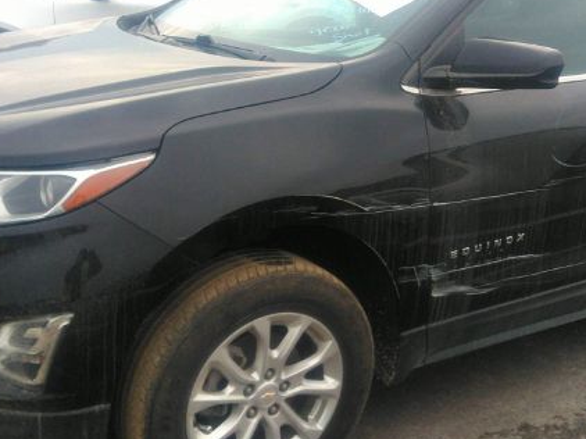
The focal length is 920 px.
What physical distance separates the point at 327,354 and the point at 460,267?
0.56 meters

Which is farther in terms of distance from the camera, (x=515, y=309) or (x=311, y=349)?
(x=515, y=309)

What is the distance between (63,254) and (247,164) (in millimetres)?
536

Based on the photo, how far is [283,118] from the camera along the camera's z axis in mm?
2591

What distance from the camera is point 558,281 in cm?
332

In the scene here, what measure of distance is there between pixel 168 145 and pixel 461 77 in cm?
98

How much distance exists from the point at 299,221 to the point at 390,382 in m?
0.74

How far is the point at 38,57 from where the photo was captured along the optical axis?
310 cm

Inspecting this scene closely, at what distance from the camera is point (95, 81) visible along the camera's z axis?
2.73 m

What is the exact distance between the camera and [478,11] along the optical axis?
303 cm

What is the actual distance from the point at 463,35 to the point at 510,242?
2.32 feet

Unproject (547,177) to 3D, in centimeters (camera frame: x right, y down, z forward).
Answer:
(87, -14, 311)

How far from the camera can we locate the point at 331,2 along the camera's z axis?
10.9 feet

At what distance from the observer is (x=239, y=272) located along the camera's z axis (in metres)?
2.50

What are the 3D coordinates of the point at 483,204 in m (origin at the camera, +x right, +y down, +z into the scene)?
(0.62, -0.05, 2.96)

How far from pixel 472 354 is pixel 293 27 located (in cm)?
159

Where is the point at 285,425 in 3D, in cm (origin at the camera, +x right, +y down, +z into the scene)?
(-2, 62, 278)

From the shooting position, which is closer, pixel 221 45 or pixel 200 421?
pixel 200 421

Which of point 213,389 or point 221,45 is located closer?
point 213,389

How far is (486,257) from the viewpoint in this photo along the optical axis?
3032 millimetres

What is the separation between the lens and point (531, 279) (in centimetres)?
321
